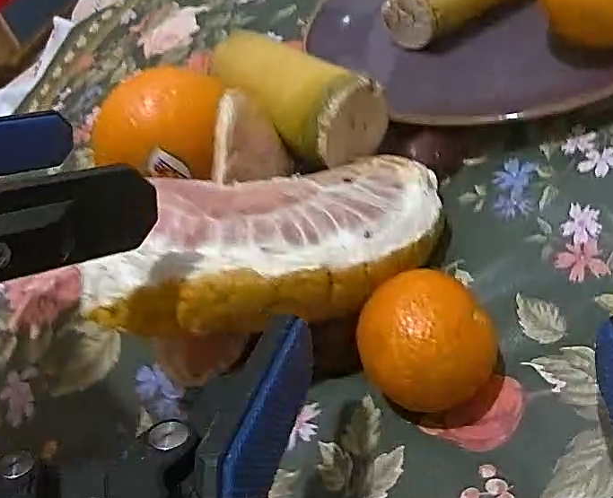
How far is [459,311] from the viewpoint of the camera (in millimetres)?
132

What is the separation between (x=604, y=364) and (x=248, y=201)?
0.100m

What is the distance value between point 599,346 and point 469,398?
1.58 inches

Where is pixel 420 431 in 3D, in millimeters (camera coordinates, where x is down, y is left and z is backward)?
(49, -28, -141)

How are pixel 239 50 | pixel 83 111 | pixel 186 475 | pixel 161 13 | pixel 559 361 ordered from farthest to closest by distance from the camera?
pixel 161 13
pixel 83 111
pixel 239 50
pixel 559 361
pixel 186 475

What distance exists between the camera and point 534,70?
21.4 centimetres

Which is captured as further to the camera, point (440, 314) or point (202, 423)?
point (440, 314)

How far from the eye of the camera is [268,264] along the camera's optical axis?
13.5 cm

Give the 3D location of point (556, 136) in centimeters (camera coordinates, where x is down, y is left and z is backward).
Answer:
(-4.1, -9.1, -18.6)

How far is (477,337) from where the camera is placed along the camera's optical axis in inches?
5.14

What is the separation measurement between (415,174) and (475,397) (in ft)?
0.251

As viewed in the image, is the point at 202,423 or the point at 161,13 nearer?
the point at 202,423

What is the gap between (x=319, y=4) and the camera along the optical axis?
30.4 centimetres

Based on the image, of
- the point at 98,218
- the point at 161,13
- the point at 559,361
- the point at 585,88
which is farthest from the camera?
the point at 161,13

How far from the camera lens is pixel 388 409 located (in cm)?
14.8

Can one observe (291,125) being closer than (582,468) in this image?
No

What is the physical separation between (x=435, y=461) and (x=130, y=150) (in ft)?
0.481

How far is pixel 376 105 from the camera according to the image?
0.185 meters

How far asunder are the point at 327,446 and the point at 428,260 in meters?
0.068

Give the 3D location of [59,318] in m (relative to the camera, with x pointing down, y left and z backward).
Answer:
(0.030, 0.105, -0.216)

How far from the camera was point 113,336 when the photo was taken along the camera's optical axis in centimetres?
19.9

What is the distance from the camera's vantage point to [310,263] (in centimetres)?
13.8

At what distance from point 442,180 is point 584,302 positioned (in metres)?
0.073
